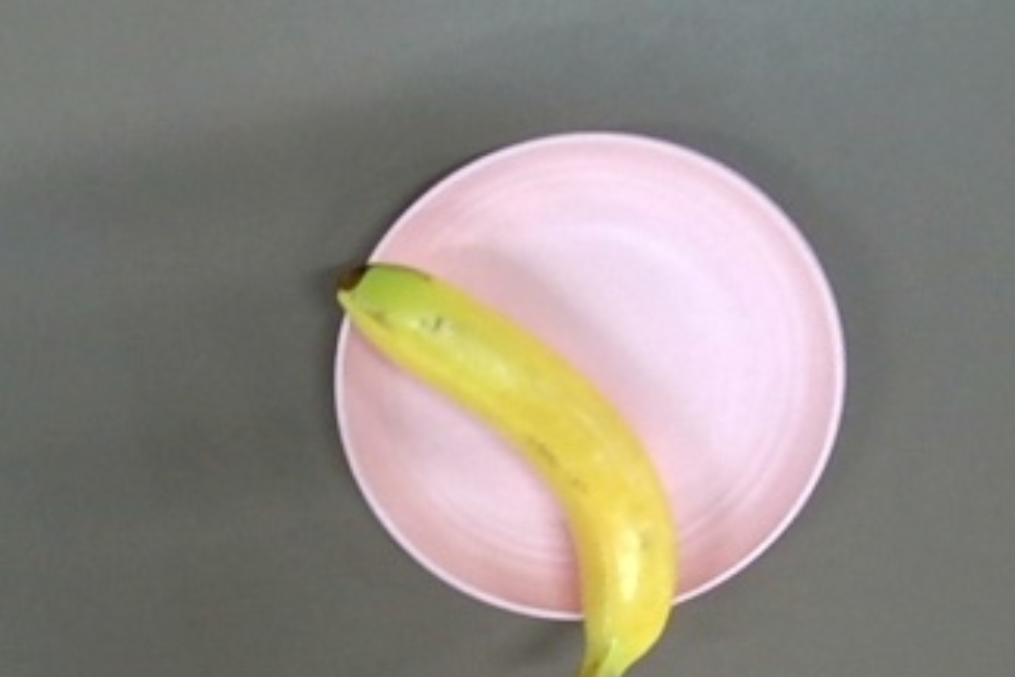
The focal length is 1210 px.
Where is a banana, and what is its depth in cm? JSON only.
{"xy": [445, 338], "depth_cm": 44.3}
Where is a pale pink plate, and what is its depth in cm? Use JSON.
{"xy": [619, 244], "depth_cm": 47.6}
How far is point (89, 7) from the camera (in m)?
0.46
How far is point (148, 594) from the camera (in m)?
0.53
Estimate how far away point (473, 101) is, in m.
0.47
